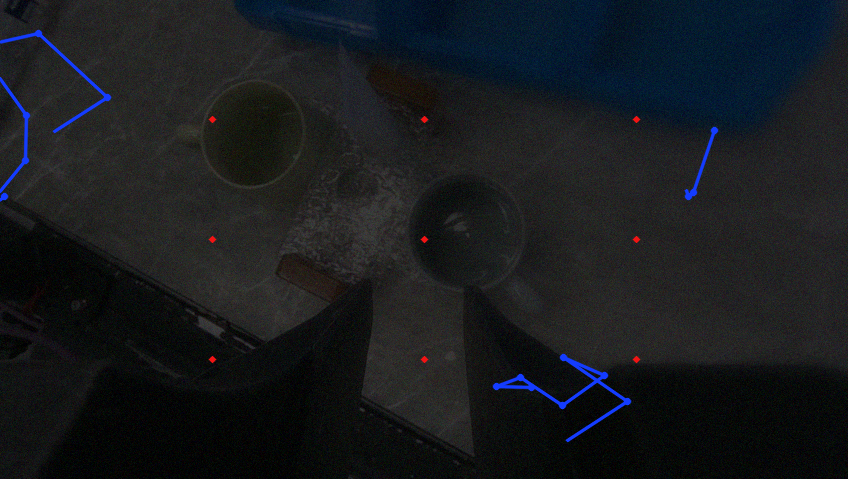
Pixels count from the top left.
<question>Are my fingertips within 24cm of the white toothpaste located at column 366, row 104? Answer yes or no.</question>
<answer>Yes</answer>
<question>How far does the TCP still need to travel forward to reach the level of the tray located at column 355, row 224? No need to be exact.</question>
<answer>16cm</answer>
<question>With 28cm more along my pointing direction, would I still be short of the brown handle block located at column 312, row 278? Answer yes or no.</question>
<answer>No</answer>
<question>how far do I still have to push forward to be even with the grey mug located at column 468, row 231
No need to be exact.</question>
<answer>18cm</answer>
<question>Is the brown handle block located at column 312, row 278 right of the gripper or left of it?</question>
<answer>Left</answer>
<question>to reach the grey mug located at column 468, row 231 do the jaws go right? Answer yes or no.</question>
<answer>Yes</answer>
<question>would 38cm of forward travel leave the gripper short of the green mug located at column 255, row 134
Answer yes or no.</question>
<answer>No</answer>
